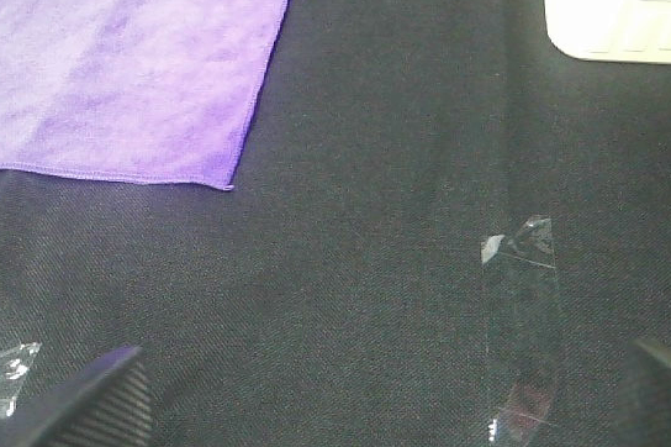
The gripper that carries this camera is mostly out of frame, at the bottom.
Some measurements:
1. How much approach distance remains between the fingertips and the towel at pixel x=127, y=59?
Roughly 0.381 m.
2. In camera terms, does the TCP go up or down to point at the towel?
Up.
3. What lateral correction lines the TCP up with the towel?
0.183 m to the left.
